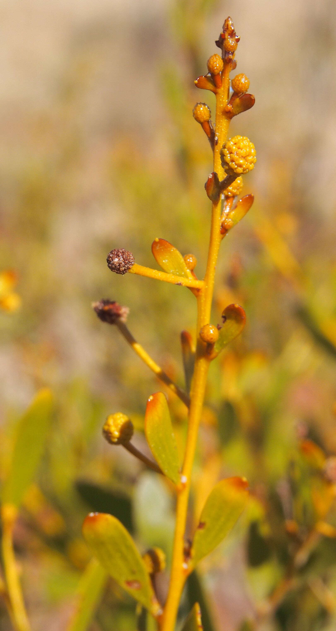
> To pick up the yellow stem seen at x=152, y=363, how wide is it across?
0.1 cm
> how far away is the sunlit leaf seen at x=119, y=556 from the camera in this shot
8.5 cm
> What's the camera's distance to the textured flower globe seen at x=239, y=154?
7.1 cm
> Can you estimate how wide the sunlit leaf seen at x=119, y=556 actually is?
0.5 cm
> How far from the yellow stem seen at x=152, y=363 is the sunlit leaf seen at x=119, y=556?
2.7 cm
